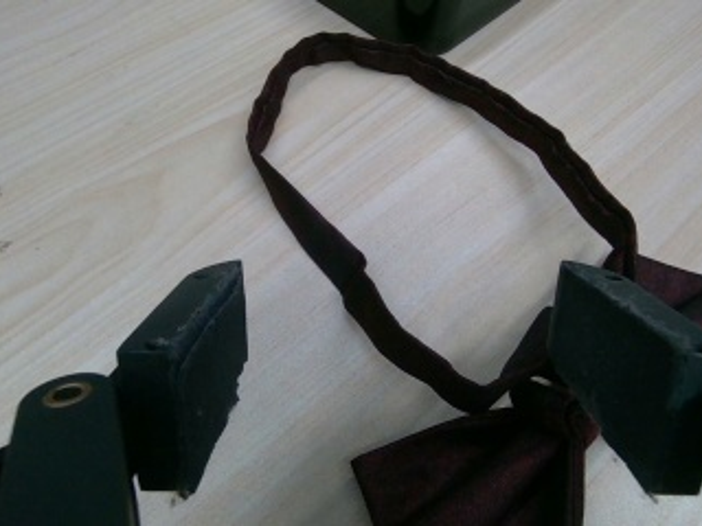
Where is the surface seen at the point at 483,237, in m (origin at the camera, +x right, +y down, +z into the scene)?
(0.046, -0.009, 0.164)

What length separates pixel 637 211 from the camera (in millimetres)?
166

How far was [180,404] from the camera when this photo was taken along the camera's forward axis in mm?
68

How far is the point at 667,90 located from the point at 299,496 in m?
0.209

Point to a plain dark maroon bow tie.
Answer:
[505,461]

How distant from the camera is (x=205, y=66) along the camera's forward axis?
212 millimetres

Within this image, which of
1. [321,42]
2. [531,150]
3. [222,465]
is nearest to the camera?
[222,465]

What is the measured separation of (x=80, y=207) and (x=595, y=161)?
7.67 inches

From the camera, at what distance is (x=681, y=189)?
17.0cm

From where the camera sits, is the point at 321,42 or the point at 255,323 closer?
the point at 255,323

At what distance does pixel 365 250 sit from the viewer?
6.43 inches

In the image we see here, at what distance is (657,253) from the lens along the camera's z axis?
0.158 meters

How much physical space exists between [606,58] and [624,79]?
0.048 feet

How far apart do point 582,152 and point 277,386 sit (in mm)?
141

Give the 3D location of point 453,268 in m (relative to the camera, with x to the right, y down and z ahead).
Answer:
(0.034, 0.002, 0.159)

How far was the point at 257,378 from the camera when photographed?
5.65 inches

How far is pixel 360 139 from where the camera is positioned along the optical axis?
0.188 m

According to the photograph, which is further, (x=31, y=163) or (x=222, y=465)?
(x=31, y=163)
